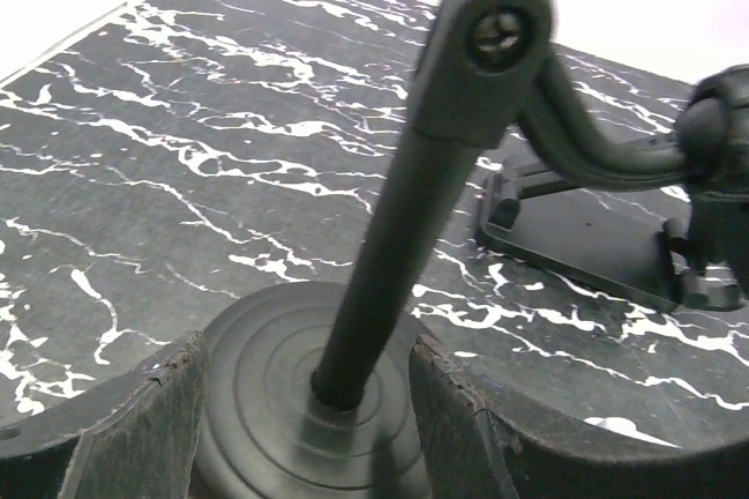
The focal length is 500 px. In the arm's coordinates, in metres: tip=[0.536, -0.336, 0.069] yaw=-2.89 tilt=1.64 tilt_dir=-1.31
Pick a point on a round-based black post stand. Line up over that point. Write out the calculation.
Round-based black post stand: at (308, 479)
Going straight down, the gripper lands at: (292, 394)
Gap right in the picture ≈ 0.007 m
Gap up in the picture ≈ -0.028 m
Picture right, in the arm's axes = (cos(yaw), sin(yaw)) = (cos(-2.89), sin(-2.89)) = (-0.969, -0.249)
Picture up, in the arm's axes = (-sin(yaw), cos(yaw)) = (0.249, -0.969)
Move = gap right · picture right + gap up · picture up = 0.007 · (-0.969, -0.249) + (-0.028) · (0.249, -0.969) = (-0.014, 0.025) m
Goal = tip + move = (0.536, -0.336) + (-0.014, 0.025) = (0.522, -0.311) m
Length of the move = √((-0.014)² + 0.025²) = 0.029 m
Lined up before moving (within 0.02 m)? 0.029 ≥ 0.02, so no
